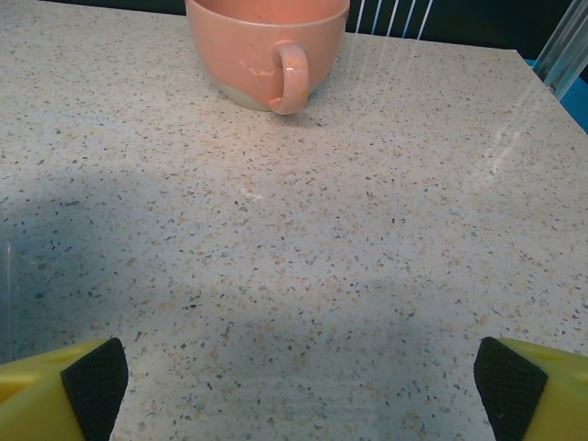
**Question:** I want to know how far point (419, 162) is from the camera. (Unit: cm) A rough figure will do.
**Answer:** 27

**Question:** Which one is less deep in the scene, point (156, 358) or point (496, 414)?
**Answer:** point (496, 414)

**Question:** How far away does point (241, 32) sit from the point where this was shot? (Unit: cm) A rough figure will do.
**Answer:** 22

